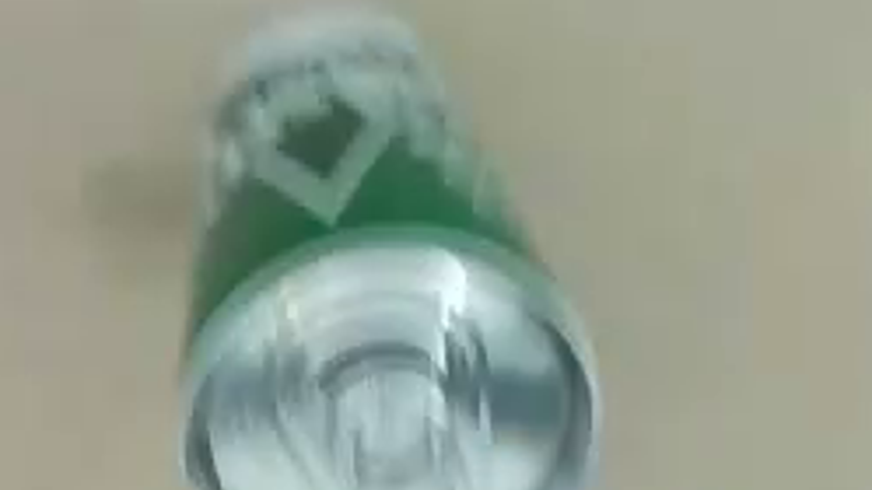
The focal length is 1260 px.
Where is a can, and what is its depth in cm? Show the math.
Pixel: (386, 365)
Edges: (190, 313), (572, 313)
Span in pixels = 572 - 190 = 382 px
Physical span ≈ 4.7 cm
Distance from the camera = focal length × physical span / span in pixels = 1260 × 4.7 / 382 = 15.5 cm
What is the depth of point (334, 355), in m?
0.15
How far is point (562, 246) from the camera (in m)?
0.29
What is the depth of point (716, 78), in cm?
28.0
